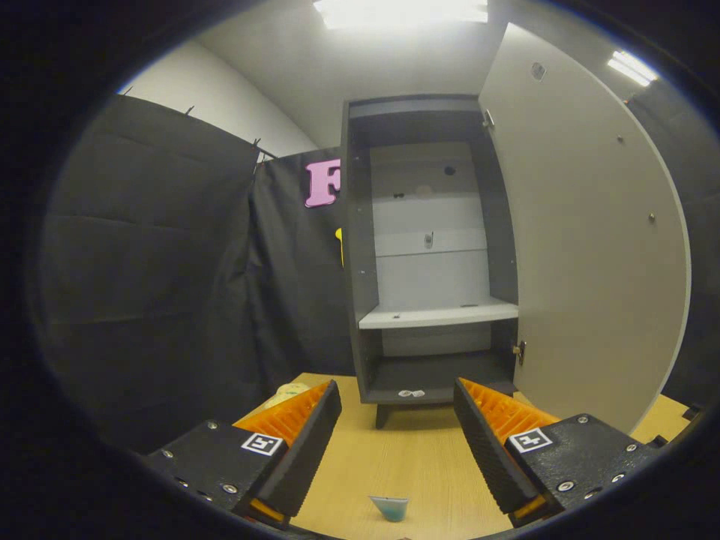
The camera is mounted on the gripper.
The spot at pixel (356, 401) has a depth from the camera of 601 mm.
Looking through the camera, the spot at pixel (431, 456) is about 326 mm away.
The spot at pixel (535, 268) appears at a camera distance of 338 mm.
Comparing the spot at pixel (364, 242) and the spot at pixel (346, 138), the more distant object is the spot at pixel (364, 242).
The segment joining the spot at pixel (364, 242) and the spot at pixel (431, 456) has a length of 573 mm.
